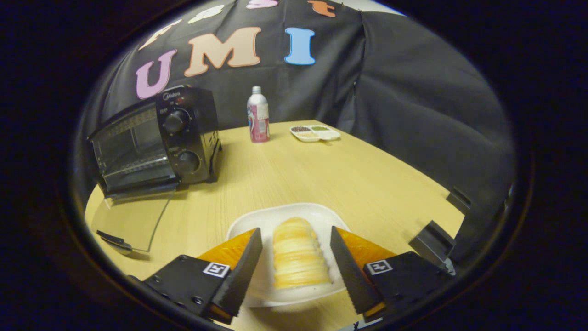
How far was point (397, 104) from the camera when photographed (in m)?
0.50

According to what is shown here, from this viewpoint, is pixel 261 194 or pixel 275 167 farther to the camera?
pixel 275 167

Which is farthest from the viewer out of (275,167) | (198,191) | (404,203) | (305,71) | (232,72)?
(305,71)

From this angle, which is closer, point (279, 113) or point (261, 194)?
point (261, 194)

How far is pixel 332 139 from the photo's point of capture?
47.1 centimetres

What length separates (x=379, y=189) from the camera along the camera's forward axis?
0.24 metres

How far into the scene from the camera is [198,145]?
7.79 inches

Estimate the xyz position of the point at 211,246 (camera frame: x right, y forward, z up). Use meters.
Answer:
(-0.113, 0.150, -0.112)

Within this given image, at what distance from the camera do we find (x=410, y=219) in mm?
179

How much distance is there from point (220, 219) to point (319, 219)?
0.471 ft

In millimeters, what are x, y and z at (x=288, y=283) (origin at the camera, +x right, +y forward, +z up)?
(-7, 86, -102)

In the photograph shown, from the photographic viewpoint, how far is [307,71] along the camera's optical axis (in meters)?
0.56

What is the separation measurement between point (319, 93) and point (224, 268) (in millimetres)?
779

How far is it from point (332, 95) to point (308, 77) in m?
0.18

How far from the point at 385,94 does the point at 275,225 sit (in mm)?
754

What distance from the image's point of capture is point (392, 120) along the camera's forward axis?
555 mm

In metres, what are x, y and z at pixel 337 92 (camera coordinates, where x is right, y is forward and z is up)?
(0.219, 0.701, 0.498)

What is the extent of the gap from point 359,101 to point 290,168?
69.1 centimetres

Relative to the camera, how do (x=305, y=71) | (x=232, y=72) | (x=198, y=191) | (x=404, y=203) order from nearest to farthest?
(x=404, y=203)
(x=198, y=191)
(x=232, y=72)
(x=305, y=71)

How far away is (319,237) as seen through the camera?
16.2 centimetres

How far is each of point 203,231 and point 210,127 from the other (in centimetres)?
23.3

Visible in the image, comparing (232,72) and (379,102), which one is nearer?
(232,72)

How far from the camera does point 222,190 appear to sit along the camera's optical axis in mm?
250
